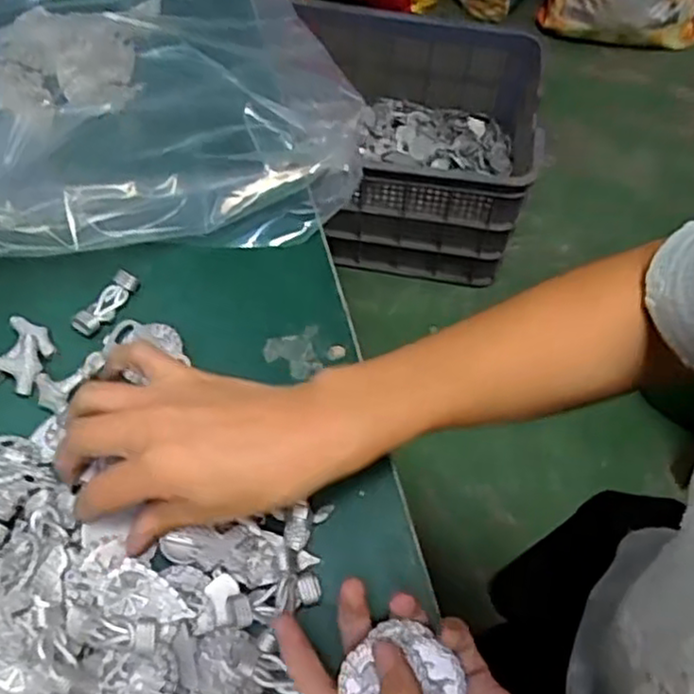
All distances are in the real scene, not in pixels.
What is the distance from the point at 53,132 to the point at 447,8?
1.50 meters

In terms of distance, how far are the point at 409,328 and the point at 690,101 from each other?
0.84m

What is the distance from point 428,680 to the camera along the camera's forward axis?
0.30m

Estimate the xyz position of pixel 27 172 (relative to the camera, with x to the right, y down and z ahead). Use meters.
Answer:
(-0.194, -0.106, 0.434)

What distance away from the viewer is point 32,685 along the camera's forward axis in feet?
0.99

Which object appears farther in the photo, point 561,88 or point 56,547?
point 561,88

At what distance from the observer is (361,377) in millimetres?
339

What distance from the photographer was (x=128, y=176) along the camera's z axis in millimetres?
453

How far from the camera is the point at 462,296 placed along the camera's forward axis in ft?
4.39

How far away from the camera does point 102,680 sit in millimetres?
308

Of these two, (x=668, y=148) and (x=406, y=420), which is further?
(x=668, y=148)

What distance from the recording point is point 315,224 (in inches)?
17.69

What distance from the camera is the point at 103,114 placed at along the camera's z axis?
482mm

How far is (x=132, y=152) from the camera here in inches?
18.24

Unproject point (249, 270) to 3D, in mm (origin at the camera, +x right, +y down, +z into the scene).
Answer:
(-60, -47, 439)

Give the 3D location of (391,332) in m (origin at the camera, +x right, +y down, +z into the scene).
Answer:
(0.087, -0.028, 1.380)

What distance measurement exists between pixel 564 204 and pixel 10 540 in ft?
4.31

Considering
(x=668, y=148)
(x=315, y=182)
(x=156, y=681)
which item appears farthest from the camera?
(x=668, y=148)

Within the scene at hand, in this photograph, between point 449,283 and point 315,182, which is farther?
point 449,283

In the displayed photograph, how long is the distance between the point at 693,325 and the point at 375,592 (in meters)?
0.20

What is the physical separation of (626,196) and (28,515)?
1.39 meters

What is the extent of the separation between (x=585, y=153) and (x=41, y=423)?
135.7cm

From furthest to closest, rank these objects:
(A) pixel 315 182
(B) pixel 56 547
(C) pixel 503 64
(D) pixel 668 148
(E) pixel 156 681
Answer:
(D) pixel 668 148, (C) pixel 503 64, (A) pixel 315 182, (B) pixel 56 547, (E) pixel 156 681
